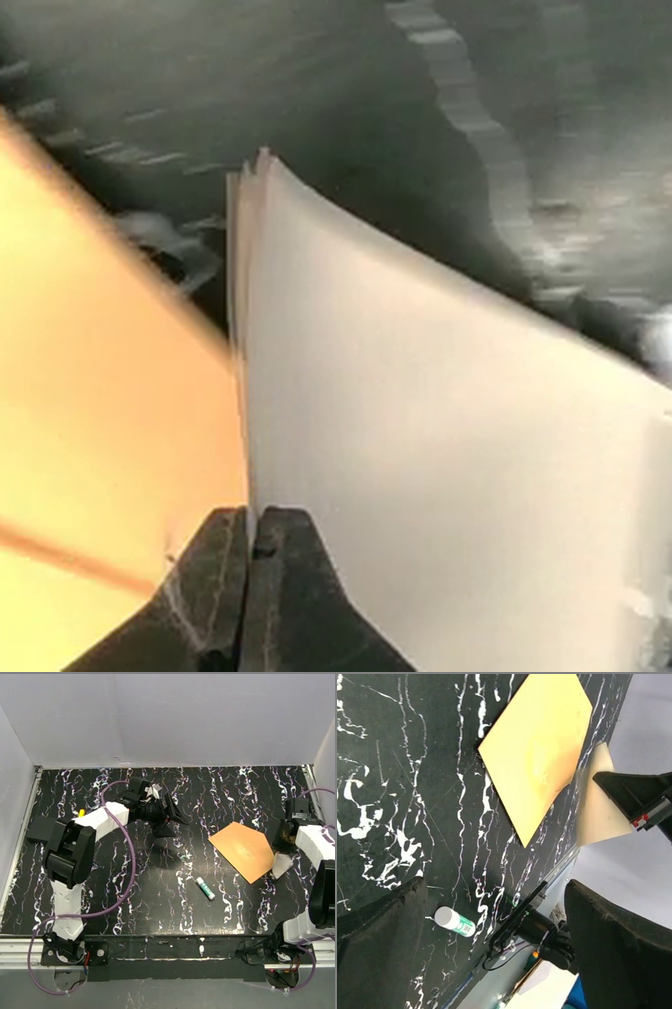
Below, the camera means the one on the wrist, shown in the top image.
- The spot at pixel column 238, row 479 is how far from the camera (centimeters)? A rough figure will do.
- Estimated at 20 cm.
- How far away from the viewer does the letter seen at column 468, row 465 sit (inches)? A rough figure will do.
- About 7 in.
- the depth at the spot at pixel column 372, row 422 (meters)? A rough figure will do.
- The depth is 0.18 m.
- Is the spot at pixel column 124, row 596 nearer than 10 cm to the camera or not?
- no
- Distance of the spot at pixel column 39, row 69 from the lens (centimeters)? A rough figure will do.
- Maybe 17 cm.
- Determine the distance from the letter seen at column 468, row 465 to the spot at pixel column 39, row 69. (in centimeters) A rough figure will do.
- About 9 cm, straight-line.
